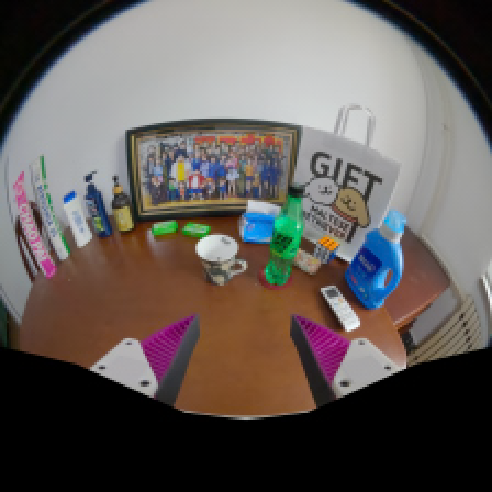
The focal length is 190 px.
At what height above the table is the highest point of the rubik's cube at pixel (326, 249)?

Its top is 0.058 m up.

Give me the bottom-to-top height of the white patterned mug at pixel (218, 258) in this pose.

It stands 0.093 m high.

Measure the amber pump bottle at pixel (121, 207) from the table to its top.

Its top is 0.188 m up.

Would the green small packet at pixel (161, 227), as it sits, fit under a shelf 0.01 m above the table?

no

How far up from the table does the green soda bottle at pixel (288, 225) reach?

Its top is 0.246 m up.

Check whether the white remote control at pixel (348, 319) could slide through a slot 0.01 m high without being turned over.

no

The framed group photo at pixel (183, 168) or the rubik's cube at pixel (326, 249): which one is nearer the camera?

The rubik's cube is nearer.

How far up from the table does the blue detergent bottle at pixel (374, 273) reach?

I'd say 0.231 m.

